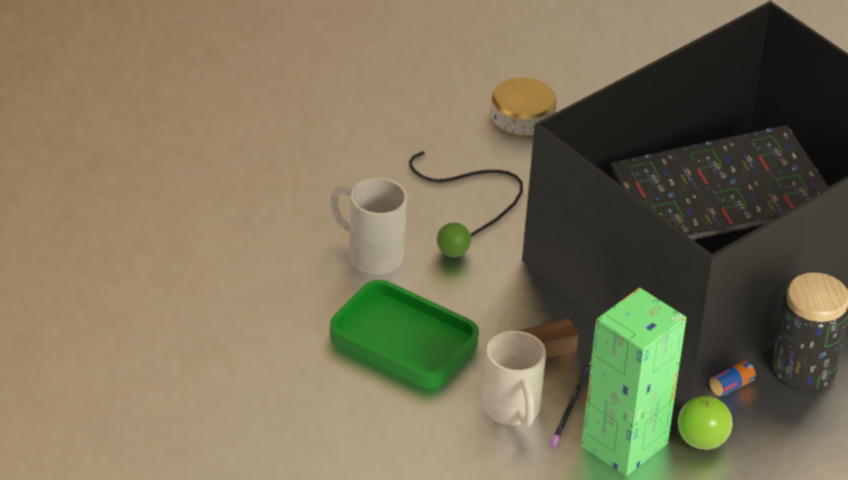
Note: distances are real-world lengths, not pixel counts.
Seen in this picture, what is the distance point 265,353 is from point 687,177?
557 mm

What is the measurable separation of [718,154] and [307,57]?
616 mm

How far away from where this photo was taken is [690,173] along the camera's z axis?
11.959ft

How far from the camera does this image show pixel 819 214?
3.50 metres

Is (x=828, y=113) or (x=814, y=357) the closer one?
(x=814, y=357)

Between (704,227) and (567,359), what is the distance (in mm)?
227

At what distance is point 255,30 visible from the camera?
401.7 centimetres

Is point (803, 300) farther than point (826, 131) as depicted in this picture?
No

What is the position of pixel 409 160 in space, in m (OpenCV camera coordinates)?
(-0.019, -0.102, 3.825)

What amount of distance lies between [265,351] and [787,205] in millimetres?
649

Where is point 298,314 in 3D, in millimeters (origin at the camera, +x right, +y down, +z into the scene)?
(-151, 90, 3608)

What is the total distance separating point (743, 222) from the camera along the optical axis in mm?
3572

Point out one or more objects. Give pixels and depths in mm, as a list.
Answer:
- tray (404, 333): 3588 mm
- ball (453, 239): 3669 mm

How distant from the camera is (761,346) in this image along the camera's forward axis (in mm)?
3586

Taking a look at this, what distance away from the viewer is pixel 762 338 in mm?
3577

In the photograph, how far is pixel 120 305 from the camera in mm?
3605

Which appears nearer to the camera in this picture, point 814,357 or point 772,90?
point 814,357

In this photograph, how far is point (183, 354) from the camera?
11.639ft
